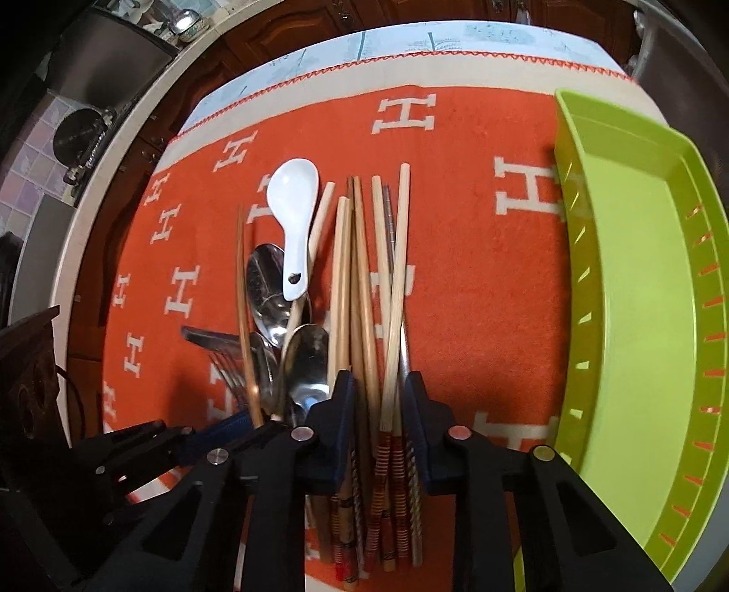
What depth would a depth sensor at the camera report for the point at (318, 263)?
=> 0.164 meters
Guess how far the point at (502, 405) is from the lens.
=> 0.121 meters
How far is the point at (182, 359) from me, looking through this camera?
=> 0.188 meters
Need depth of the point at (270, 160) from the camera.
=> 0.201 meters
